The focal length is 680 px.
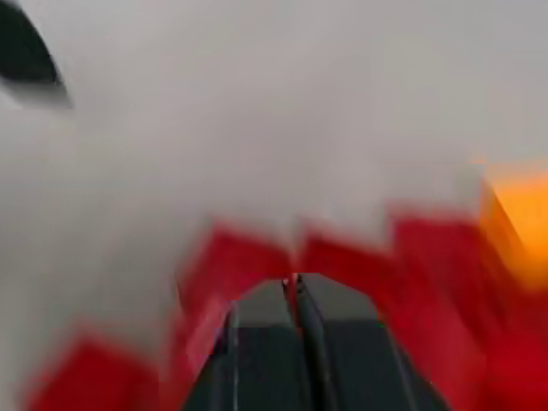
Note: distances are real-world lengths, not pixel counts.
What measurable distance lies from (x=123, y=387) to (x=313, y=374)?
124mm

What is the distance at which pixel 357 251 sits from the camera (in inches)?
8.13

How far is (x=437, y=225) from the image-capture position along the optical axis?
0.22 meters

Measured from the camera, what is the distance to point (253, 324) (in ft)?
0.24

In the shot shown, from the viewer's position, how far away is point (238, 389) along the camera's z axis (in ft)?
0.21

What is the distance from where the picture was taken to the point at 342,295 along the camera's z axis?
0.08 m

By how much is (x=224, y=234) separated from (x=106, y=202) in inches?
2.54

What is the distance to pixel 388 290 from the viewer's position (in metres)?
0.19

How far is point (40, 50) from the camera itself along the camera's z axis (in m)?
0.22

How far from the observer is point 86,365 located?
0.19 metres

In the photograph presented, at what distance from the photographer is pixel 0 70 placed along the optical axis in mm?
215

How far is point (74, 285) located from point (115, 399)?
6.2 cm

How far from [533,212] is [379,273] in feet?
0.17

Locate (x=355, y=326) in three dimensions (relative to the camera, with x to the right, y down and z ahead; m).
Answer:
(0.009, 0.013, 0.074)

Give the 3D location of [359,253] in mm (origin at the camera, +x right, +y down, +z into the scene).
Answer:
(26, 15, 206)

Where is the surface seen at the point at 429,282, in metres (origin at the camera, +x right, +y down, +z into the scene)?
(0.045, 0.022, 0.196)
